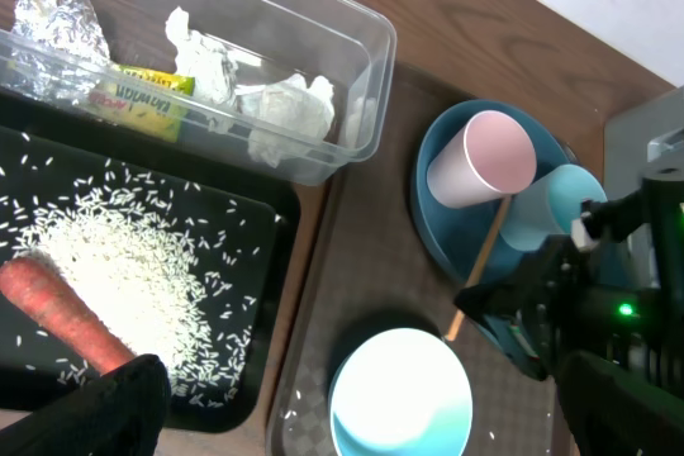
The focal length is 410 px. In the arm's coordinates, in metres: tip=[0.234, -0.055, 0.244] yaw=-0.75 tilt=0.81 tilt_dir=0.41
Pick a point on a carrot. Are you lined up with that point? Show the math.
Carrot: at (37, 291)
Spot straight below the gripper: (231, 349)
Error right in the picture: about -0.127 m
Error up in the picture: about 0.035 m
Picture right, in the arm's axes = (cos(yaw), sin(yaw)) = (cos(-0.75), sin(-0.75)) = (0.732, -0.682)
Picture up, in the arm's axes = (-sin(yaw), cos(yaw)) = (0.682, 0.732)
Move = error right * picture right + error up * picture up = -0.127 * (0.732, -0.682) + 0.035 * (0.682, 0.732) = (-0.069, 0.112) m
New position = tip + move = (0.234, -0.055) + (-0.069, 0.112) = (0.165, 0.057) m
Distance to move = sqrt((-0.069)^2 + 0.112^2) = 0.132 m
Lined up (within 0.02 m)? 0.132 >= 0.02, so no
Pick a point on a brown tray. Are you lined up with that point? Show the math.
Brown tray: at (378, 289)
Spot straight below the gripper: (231, 349)
Error right in the picture: about 0.124 m
Error up in the picture: about 0.054 m
Picture right, in the arm's axes = (cos(yaw), sin(yaw)) = (cos(-0.75), sin(-0.75)) = (0.732, -0.682)
Picture up, in the arm's axes = (-sin(yaw), cos(yaw)) = (0.682, 0.732)
Move = error right * picture right + error up * picture up = 0.124 * (0.732, -0.682) + 0.054 * (0.682, 0.732) = (0.128, -0.045) m
New position = tip + move = (0.234, -0.055) + (0.128, -0.045) = (0.362, -0.100) m
Distance to move = sqrt(0.128^2 + (-0.045)^2) = 0.136 m
Lined up (within 0.02 m)? 0.136 >= 0.02, so no
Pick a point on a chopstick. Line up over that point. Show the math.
Chopstick: at (488, 245)
Spot straight below the gripper: (231, 349)
Error right in the picture: about 0.212 m
Error up in the picture: about 0.094 m
Picture right, in the arm's axes = (cos(yaw), sin(yaw)) = (cos(-0.75), sin(-0.75)) = (0.732, -0.682)
Picture up, in the arm's axes = (-sin(yaw), cos(yaw)) = (0.682, 0.732)
Move = error right * picture right + error up * picture up = 0.212 * (0.732, -0.682) + 0.094 * (0.682, 0.732) = (0.219, -0.076) m
New position = tip + move = (0.234, -0.055) + (0.219, -0.076) = (0.453, -0.131) m
Distance to move = sqrt(0.219^2 + (-0.076)^2) = 0.232 m
Lined up already (within 0.02 m)? 0.232 >= 0.02, so no
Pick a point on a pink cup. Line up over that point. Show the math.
Pink cup: at (481, 169)
Spot straight below the gripper: (231, 349)
Error right in the picture: about 0.180 m
Error up in the picture: about 0.149 m
Picture right, in the arm's axes = (cos(yaw), sin(yaw)) = (cos(-0.75), sin(-0.75)) = (0.732, -0.682)
Picture up, in the arm's axes = (-sin(yaw), cos(yaw)) = (0.682, 0.732)
Move = error right * picture right + error up * picture up = 0.180 * (0.732, -0.682) + 0.149 * (0.682, 0.732) = (0.233, -0.014) m
New position = tip + move = (0.234, -0.055) + (0.233, -0.014) = (0.467, -0.069) m
Distance to move = sqrt(0.233^2 + (-0.014)^2) = 0.233 m
Lined up already (within 0.02 m)? 0.233 >= 0.02, so no
